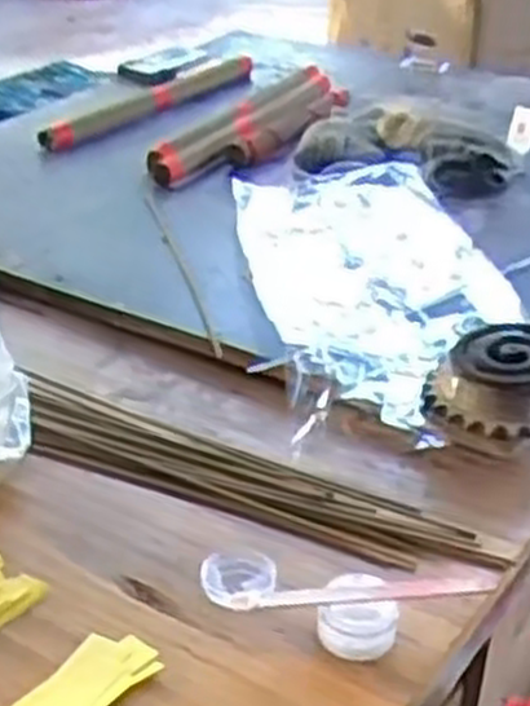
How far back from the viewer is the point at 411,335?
680mm

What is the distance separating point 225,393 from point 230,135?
400 millimetres

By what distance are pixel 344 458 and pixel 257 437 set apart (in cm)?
5.5

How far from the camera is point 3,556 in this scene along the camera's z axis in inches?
20.57

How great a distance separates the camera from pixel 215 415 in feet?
2.147

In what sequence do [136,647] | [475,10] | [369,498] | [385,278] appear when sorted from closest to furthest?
1. [136,647]
2. [369,498]
3. [385,278]
4. [475,10]

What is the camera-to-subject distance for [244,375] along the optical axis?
68.5 cm

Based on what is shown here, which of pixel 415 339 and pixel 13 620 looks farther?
pixel 415 339

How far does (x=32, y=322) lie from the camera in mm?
765

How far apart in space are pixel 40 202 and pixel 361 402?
0.406 meters

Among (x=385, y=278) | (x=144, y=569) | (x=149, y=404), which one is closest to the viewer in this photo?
(x=144, y=569)

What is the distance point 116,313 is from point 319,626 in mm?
338

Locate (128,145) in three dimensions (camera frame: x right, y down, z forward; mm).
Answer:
(-131, -194, 1022)

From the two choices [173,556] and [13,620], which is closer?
[13,620]

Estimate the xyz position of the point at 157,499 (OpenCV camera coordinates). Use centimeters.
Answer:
(-6.0, 8.2, 57.7)

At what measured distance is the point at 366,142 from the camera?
97.2 cm

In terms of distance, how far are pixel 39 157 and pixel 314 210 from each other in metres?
0.320

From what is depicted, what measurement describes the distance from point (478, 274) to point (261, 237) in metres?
0.154

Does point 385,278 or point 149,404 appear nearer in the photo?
point 149,404

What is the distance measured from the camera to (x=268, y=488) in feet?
1.901

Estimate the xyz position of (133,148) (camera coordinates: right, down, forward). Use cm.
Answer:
(-12.5, -19.0, 101.1)

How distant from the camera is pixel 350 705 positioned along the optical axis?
1.478 feet

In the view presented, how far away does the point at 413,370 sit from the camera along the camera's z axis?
65.1 cm
